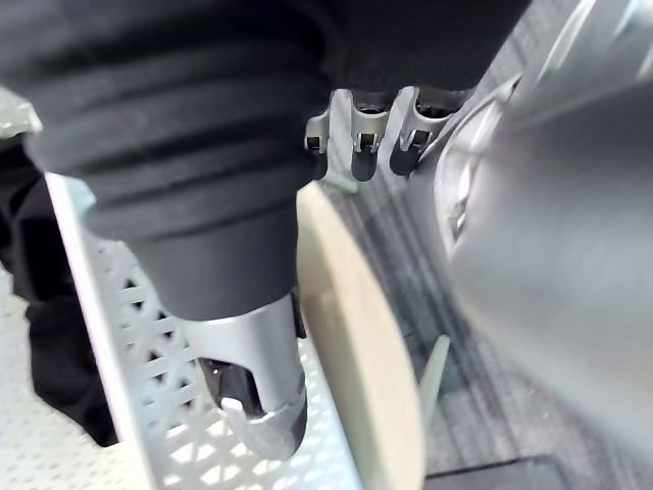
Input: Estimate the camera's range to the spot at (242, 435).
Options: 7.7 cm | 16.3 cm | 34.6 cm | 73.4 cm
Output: 7.7 cm
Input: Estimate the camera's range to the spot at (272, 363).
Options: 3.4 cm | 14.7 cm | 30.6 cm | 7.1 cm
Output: 7.1 cm
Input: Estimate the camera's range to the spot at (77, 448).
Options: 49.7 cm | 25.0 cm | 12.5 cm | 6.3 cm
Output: 25.0 cm
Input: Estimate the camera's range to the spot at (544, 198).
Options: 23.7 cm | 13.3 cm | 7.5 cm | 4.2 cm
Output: 13.3 cm
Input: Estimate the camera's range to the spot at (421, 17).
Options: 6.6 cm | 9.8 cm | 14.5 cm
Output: 6.6 cm
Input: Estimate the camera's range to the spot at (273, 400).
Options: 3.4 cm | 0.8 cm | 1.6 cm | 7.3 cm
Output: 7.3 cm
